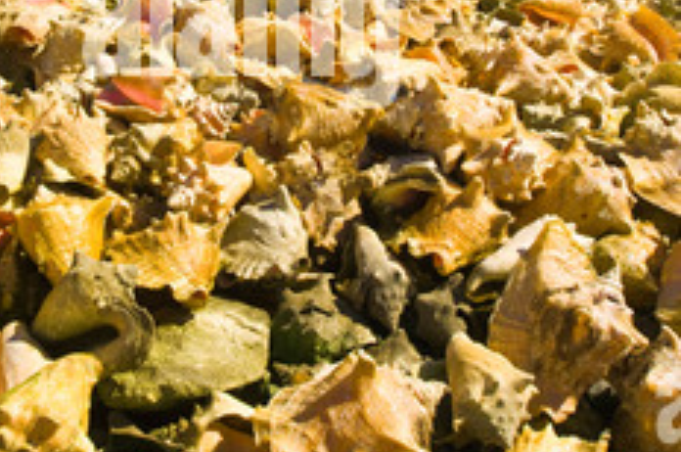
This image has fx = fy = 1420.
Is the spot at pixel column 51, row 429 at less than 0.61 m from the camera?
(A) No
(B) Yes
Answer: (A)
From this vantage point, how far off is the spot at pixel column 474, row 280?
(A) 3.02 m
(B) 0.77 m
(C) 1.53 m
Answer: (C)
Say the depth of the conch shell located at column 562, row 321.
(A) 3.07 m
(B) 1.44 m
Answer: (B)
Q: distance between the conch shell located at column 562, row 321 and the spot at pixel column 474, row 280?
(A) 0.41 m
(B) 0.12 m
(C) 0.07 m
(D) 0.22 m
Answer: (B)
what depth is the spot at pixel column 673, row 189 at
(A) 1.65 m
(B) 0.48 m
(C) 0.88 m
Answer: (A)
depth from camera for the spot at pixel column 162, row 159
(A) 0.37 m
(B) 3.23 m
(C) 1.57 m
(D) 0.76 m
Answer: (C)
